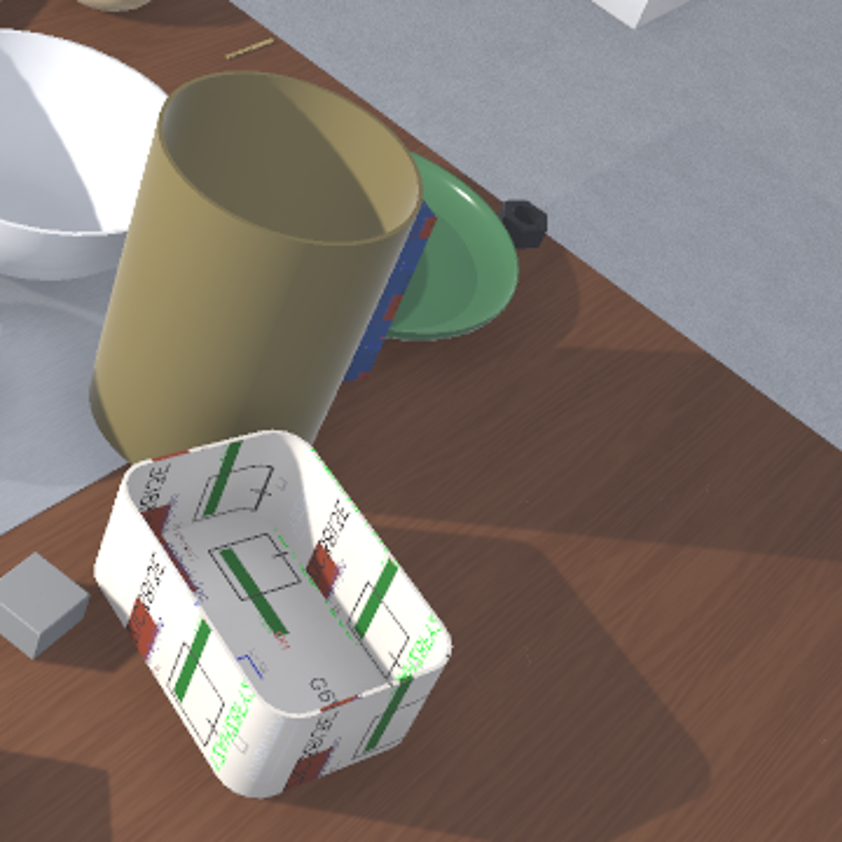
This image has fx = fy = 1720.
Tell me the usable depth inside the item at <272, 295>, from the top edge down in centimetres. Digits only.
18

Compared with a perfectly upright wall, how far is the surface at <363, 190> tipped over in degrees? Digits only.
1

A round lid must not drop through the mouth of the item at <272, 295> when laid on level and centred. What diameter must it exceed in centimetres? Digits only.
13

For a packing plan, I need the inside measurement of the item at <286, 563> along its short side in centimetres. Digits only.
11

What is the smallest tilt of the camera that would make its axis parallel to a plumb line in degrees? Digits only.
50

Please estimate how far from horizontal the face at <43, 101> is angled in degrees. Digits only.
59

